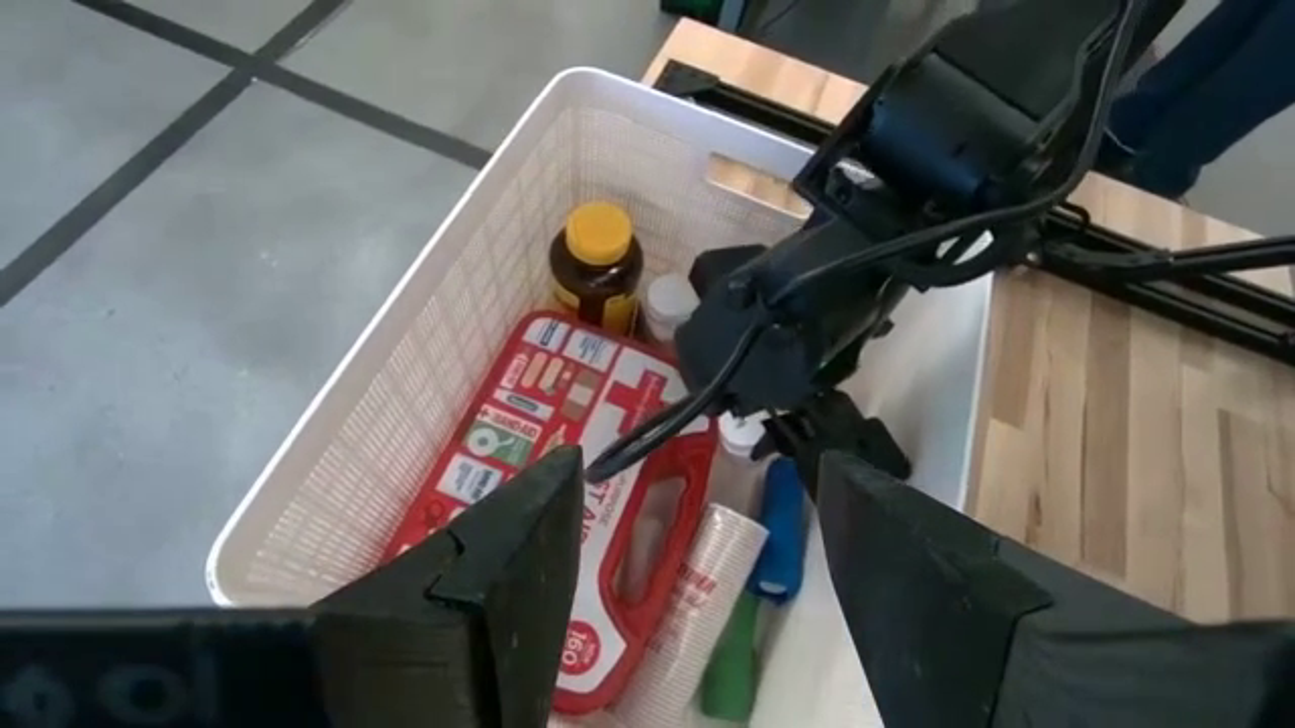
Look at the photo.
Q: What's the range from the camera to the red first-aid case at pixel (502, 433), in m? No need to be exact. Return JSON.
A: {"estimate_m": 0.43}
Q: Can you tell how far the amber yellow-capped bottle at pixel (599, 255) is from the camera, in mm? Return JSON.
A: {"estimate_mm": 454}
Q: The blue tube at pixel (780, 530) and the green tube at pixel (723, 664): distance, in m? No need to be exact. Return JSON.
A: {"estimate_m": 0.10}
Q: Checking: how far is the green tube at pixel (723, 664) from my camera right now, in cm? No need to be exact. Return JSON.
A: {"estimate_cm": 43}
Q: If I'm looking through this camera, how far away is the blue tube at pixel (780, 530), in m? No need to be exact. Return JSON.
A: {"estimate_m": 0.46}
